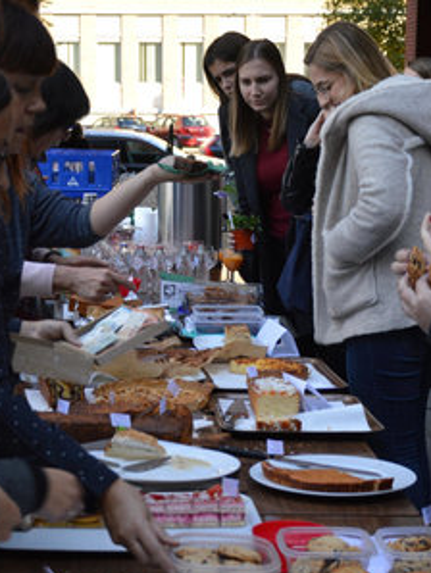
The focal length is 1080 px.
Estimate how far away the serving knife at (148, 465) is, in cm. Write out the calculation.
Edges: (121, 468), (168, 461)
Physical size across the line of sight ≈ 10.2 cm
Apparent size = √((168 − 121)² + (468 − 461)²) = 48 px
Distance = focal length × physical size ÷ apparent size = 1080 × 10.2 ÷ 48 = 229.5 cm
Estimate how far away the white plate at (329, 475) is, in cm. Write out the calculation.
Edges: (248, 475), (416, 476)
Physical size across the line of sight ≈ 36.7 cm
Apparent size = √((416 − 248)² + (476 − 475)²) = 168 px
Distance = focal length × physical size ÷ apparent size = 1080 × 36.7 ÷ 168 = 235.9 cm
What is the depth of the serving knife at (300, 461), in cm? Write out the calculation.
Edges: (217, 448), (382, 477)
Physical size across the line of sight ≈ 37.7 cm
Apparent size = √((382 − 217)² + (477 − 448)²) = 168 px
Distance = focal length × physical size ÷ apparent size = 1080 × 37.7 ÷ 168 = 242.4 cm
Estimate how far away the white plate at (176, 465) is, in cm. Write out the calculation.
Edges: (91, 454), (239, 459)
Physical size across the line of sight ≈ 32.1 cm
Apparent size = √((239 − 91)² + (459 − 454)²) = 148 px
Distance = focal length × physical size ÷ apparent size = 1080 × 32.1 ÷ 148 = 234.2 cm
